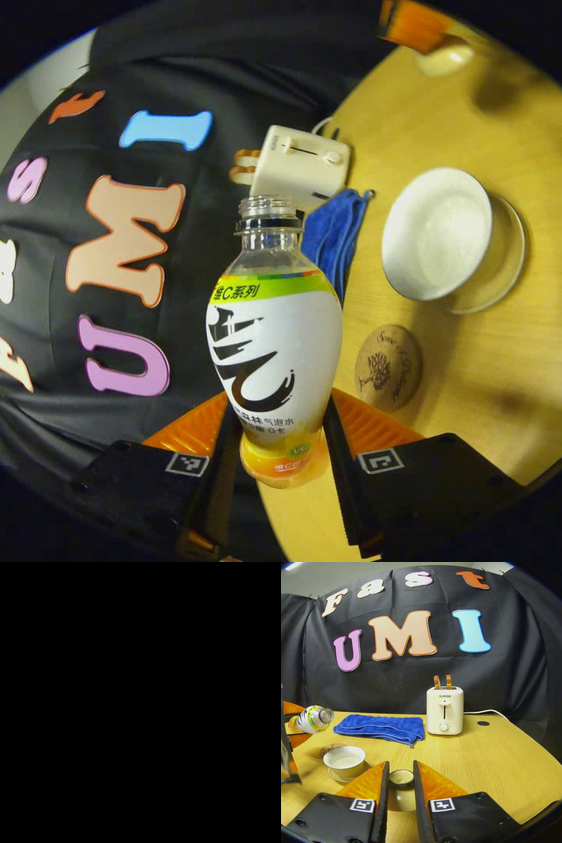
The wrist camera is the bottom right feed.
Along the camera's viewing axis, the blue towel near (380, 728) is 47 cm out.
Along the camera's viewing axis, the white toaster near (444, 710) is 44 cm out.
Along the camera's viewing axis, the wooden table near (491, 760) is 28 cm out.
